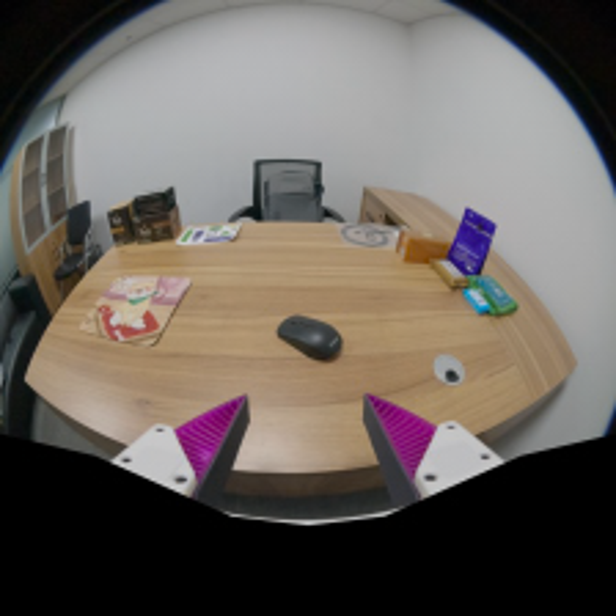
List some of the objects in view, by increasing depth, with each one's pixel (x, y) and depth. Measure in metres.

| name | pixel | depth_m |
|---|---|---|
| black computer mouse | [314, 339] | 0.365 |
| cartoon mouse pad | [138, 309] | 0.417 |
| green tissue pack | [499, 301] | 0.485 |
| brown cardboard box | [449, 273] | 0.555 |
| purple snack bag | [471, 246] | 0.569 |
| brown cardboard box | [119, 218] | 0.582 |
| orange box | [411, 246] | 0.606 |
| brown cardboard box | [163, 226] | 0.633 |
| white paper booklet | [224, 232] | 0.708 |
| black chair | [292, 191] | 1.249 |
| wooden cabinet | [372, 210] | 1.289 |

